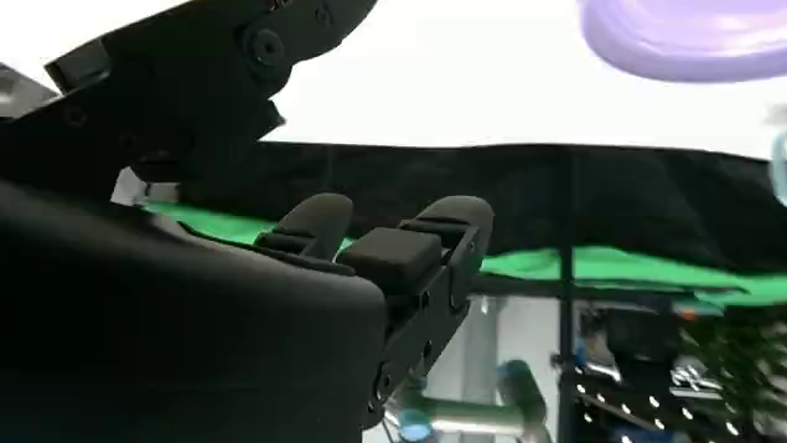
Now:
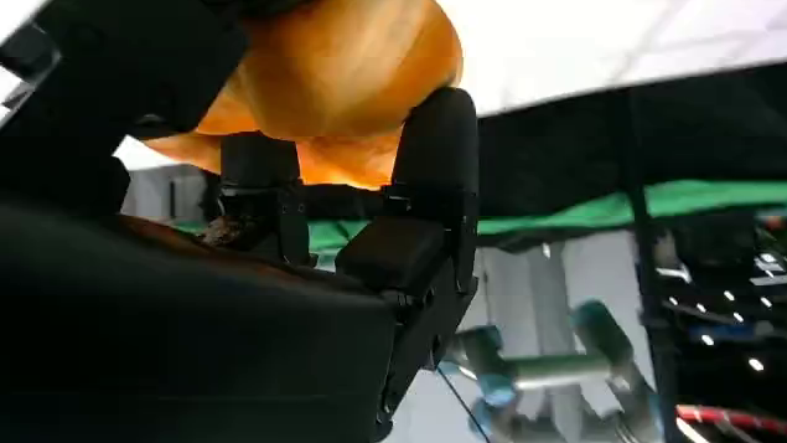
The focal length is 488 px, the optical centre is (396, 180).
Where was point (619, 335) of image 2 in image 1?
[536, 395]
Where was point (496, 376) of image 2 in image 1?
[415, 411]
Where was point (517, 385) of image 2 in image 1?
[433, 424]
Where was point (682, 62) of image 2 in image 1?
[602, 129]
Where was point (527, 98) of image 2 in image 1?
[483, 136]
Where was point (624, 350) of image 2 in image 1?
[537, 407]
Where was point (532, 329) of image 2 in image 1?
[458, 379]
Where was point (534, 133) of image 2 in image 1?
[489, 183]
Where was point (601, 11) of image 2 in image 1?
[540, 69]
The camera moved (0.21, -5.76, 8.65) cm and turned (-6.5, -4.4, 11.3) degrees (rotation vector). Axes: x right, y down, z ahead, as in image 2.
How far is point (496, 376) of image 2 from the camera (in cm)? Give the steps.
In image 1: (415, 411)
Lens distortion: small
With the camera's turn undone = (415, 411) rotated by (6.5, 4.4, -11.3) degrees = (489, 337)
Shift in y = 337 − 376 = -39 px
Pixels from centre = 337 − 180 = 157 px
Depth = (focal length × move down − pixels from centre × move ahead) ÷ shift = (488 × (-5.76) − 157 × 8.65) ÷ (-39) = (-2810.88 − 1358.05) ÷ (-39) = -4168.93 ÷ (-39) = 106.9 cm
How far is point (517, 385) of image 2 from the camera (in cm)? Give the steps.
In image 1: (433, 424)
Lens distortion: small
With the camera's turn undone = (433, 424) rotated by (6.5, 4.4, -11.3) degrees = (508, 346)
Shift in y = 346 − 385 = -39 px
Pixels from centre = 346 − 180 = 166 px
Depth = (focal length × move down − pixels from centre × move ahead) ÷ shift = (488 × (-5.76) − 166 × 8.65) ÷ (-39) = (-2810.88 − 1435.9) ÷ (-39) = -4246.78 ÷ (-39) = 108.9 cm
